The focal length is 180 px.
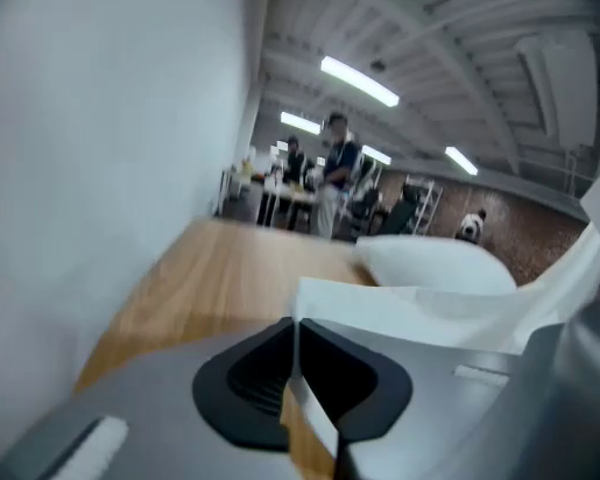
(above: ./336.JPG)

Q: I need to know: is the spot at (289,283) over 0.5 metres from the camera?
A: no
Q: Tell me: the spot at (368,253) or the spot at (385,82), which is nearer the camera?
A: the spot at (368,253)
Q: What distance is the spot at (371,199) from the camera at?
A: 4.23 metres
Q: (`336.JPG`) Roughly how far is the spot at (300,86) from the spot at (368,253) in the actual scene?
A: 4.85 metres
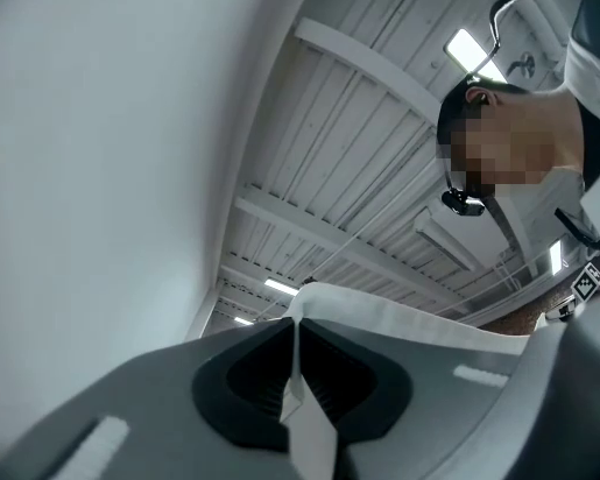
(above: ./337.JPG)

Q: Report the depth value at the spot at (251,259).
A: 3.39 metres
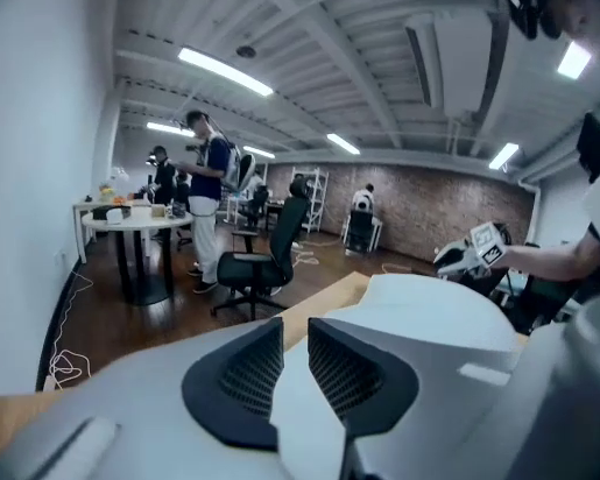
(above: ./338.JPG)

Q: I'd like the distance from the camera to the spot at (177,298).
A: 1.39 metres
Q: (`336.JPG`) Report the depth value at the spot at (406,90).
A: 2.32 metres
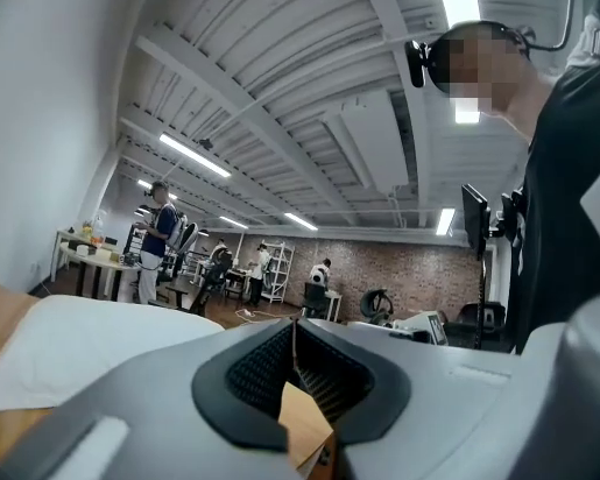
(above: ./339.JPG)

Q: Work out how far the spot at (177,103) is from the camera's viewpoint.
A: 2.01 metres
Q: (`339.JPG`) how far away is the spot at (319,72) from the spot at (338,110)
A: 0.45 metres
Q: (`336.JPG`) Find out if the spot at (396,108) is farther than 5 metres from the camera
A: no
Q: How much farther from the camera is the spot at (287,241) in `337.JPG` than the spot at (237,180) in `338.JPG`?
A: 1.25 metres
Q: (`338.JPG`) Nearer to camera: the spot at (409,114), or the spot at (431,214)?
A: the spot at (409,114)
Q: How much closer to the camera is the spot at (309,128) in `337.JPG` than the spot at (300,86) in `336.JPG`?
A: 1.96 metres
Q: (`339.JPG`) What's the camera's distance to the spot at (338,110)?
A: 1.61 metres
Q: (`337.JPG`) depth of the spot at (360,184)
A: 1.87 metres
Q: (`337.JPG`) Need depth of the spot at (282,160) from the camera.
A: 1.81 metres
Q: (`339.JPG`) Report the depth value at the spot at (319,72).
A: 1.41 metres
